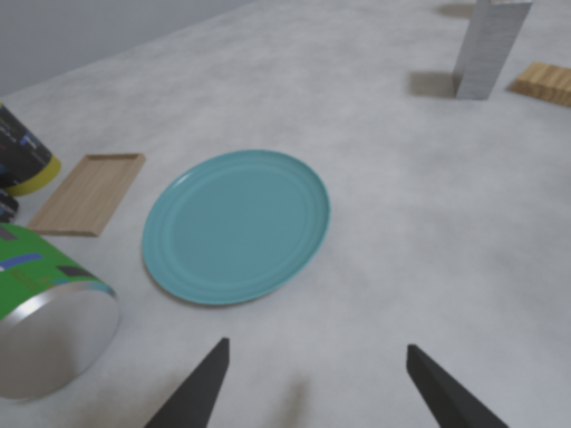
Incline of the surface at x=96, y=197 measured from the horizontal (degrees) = 0 deg
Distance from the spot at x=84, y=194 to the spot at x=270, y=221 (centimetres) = 21.3 cm
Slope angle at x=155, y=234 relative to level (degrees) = 25 deg
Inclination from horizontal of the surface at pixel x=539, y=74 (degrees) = 0 deg
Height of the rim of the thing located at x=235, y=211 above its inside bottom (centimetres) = 1.0 cm
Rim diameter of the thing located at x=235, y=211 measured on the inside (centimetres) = 16.1 cm
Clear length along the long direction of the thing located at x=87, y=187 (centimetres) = 10.5 cm
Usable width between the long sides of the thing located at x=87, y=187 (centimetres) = 7.2 cm
